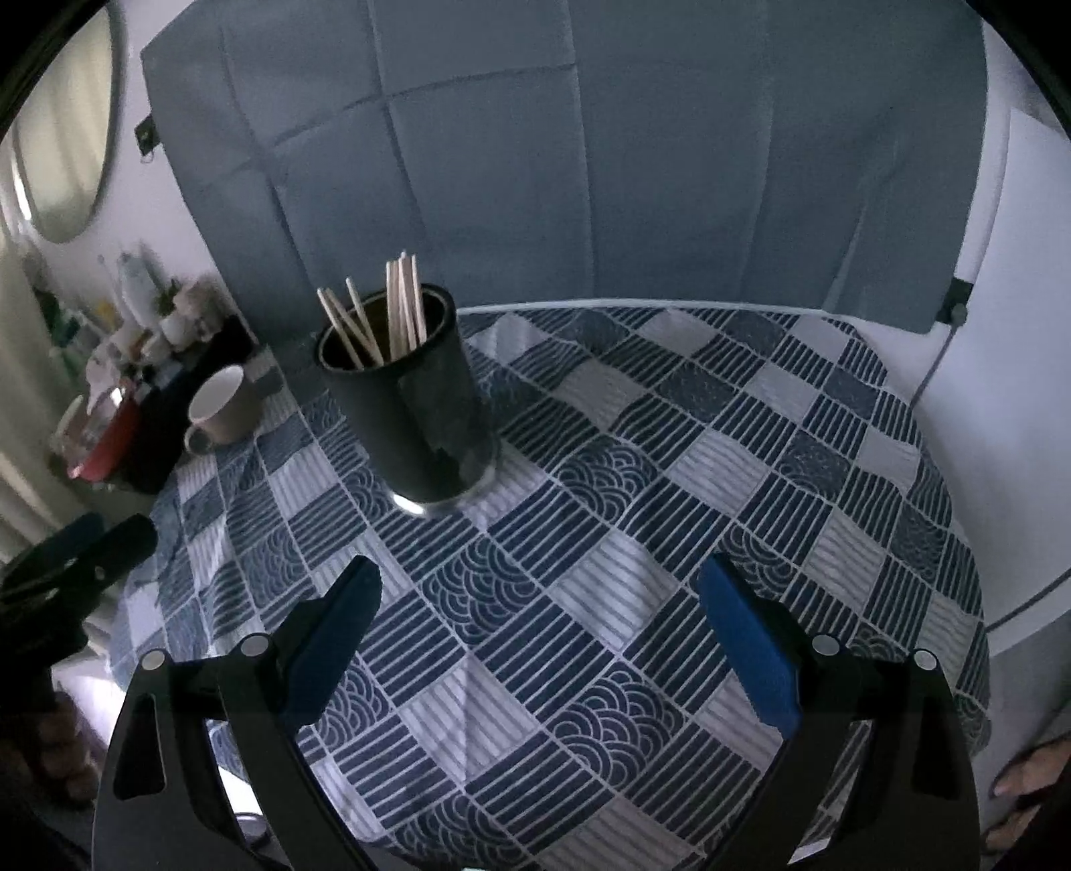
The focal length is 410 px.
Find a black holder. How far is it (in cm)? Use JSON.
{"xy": [418, 415], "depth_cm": 27.2}
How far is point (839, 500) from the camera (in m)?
0.306
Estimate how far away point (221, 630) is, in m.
0.287
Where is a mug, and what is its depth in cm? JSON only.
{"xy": [225, 409], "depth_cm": 40.0}
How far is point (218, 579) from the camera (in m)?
0.321
